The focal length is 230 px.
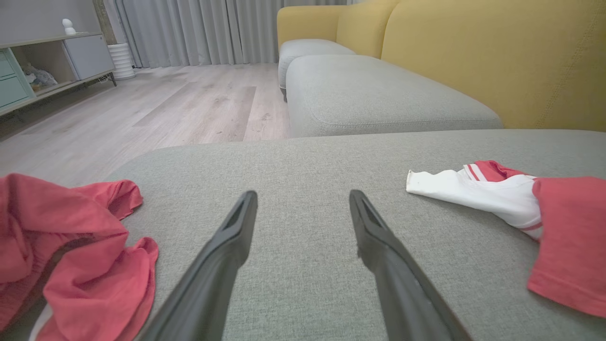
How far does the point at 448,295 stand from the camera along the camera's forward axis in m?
0.173

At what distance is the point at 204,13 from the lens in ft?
9.708

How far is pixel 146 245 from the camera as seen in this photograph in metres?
0.210

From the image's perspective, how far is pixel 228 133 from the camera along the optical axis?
133.9cm

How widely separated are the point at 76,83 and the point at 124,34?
5.638 feet

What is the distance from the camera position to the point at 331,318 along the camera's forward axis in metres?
0.163

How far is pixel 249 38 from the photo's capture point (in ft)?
10.410

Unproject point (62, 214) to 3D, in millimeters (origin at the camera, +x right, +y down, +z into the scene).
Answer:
(-179, 26, 164)

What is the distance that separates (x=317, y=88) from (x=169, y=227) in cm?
68.3

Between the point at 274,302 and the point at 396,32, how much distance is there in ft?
5.048

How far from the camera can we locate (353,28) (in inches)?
76.01

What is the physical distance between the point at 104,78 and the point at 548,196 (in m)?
3.545

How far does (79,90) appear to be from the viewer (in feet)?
7.380

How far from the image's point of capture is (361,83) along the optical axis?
77.6cm

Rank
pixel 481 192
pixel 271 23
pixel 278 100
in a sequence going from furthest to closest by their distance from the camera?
1. pixel 271 23
2. pixel 278 100
3. pixel 481 192

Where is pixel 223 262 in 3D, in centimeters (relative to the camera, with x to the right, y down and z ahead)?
(-2.4, 2.5, 6.9)

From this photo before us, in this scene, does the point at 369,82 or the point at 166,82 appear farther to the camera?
the point at 166,82

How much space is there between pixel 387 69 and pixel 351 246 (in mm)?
1021

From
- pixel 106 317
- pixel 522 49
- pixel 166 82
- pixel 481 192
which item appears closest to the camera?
pixel 106 317

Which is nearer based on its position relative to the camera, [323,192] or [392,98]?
[323,192]

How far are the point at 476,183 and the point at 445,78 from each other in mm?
863

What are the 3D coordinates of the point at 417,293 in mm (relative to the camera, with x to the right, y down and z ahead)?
(30, 30, 60)

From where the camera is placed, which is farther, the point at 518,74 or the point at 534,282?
the point at 518,74
